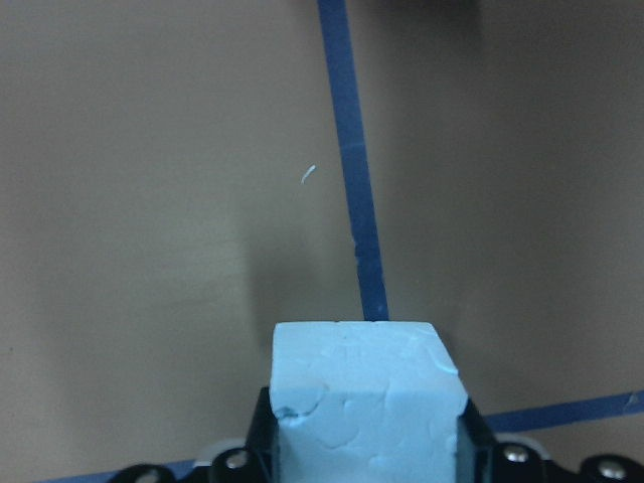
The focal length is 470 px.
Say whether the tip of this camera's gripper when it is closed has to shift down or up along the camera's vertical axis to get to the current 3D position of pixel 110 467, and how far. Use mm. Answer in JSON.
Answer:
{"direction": "down", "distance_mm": 36}

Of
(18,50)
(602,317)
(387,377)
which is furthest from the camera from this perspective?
(602,317)

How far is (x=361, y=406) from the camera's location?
0.14m

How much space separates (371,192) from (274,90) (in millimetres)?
52

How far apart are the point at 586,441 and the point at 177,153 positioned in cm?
20.4

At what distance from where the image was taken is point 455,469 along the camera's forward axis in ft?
0.45

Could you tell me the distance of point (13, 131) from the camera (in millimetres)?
171

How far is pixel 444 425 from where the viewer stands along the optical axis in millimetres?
136

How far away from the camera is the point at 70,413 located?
19.0 centimetres

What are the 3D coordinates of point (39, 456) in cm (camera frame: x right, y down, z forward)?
(-11.8, 8.8, 19.3)

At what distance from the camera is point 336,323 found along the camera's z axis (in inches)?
7.19

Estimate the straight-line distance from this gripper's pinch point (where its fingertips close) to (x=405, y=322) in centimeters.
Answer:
4.0

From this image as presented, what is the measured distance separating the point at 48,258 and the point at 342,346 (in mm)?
117

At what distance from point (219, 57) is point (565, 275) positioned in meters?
0.16

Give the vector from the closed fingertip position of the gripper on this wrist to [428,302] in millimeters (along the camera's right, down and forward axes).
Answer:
(29, -34, 25)

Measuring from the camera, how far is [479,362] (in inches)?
7.46

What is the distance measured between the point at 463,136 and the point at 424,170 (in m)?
0.02

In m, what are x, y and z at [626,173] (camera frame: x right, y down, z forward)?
(0.115, -0.027, 0.178)

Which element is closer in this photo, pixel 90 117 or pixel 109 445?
pixel 90 117

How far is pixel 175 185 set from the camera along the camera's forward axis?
6.91 inches

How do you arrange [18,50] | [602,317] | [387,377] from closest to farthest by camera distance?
[387,377] < [18,50] < [602,317]

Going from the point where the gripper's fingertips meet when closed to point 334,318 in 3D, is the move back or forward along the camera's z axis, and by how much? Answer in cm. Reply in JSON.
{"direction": "forward", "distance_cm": 2.5}

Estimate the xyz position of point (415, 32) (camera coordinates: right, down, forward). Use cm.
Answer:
(3.3, -7.6, 16.8)

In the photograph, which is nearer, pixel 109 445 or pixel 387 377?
pixel 387 377

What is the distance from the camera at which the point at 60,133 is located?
171 millimetres

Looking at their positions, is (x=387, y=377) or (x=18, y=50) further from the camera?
(x=18, y=50)

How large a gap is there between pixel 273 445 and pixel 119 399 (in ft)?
0.31
